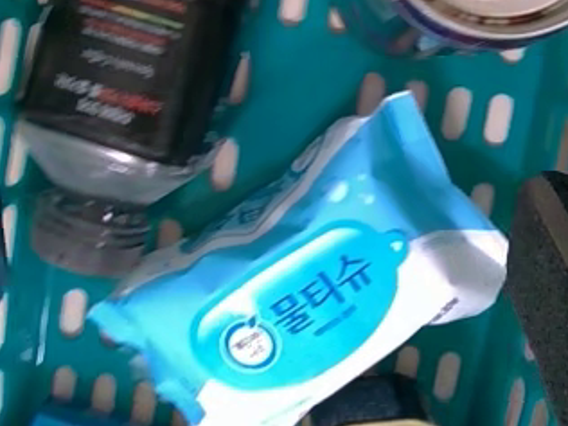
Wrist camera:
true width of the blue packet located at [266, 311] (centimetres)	8
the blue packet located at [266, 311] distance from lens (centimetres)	24
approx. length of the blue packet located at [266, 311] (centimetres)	14
